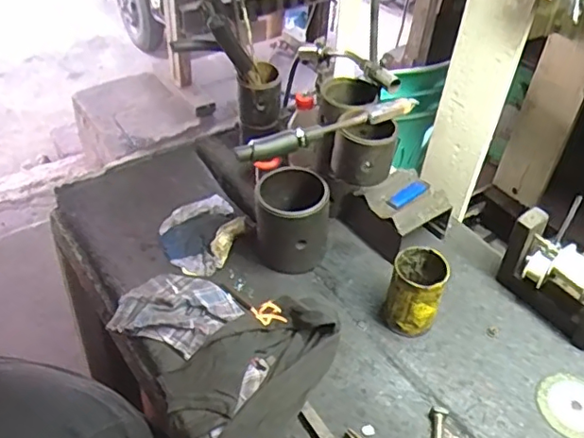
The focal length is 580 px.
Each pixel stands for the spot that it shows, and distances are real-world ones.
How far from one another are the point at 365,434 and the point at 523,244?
356 millimetres

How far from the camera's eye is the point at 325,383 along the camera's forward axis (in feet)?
2.553

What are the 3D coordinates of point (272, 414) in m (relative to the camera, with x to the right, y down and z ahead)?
(-0.024, 0.247, 0.726)

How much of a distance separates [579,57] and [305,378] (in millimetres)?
859

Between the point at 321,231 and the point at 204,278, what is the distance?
19.6 centimetres

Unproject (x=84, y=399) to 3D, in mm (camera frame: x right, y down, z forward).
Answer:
(-233, 203, 648)

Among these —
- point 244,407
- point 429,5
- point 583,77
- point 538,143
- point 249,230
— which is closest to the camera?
point 244,407

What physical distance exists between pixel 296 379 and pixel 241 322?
0.382 feet

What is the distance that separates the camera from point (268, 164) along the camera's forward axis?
1022 mm

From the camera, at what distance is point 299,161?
1.010 meters

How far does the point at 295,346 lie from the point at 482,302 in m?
0.303

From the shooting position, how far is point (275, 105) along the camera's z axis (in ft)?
3.412

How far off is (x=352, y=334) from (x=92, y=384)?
0.354 m

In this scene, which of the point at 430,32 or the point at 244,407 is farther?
the point at 430,32

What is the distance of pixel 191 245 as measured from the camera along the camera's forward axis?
935 mm

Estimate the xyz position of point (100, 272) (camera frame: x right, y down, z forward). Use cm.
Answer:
(-30.3, 8.5, 91.4)

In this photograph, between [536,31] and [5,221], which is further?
[5,221]

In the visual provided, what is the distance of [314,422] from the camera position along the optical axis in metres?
0.731

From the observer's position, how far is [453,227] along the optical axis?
1001mm

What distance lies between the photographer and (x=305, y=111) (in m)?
0.954

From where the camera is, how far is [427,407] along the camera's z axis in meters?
0.761

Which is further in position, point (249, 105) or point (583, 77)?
point (583, 77)

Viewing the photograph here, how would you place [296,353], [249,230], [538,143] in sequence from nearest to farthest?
[296,353], [249,230], [538,143]
